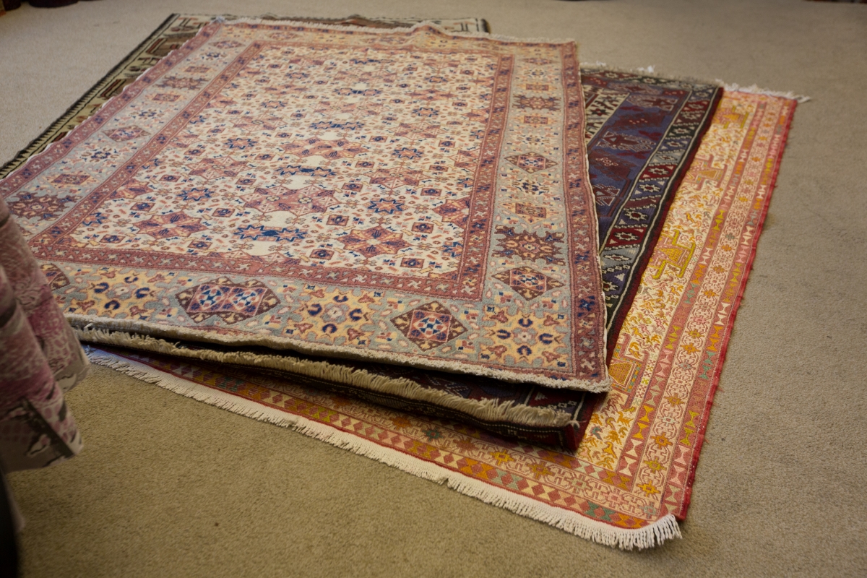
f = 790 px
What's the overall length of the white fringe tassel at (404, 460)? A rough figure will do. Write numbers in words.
one hundred fifteen centimetres
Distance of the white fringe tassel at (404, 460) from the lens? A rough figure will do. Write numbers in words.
one hundred fifty-five centimetres
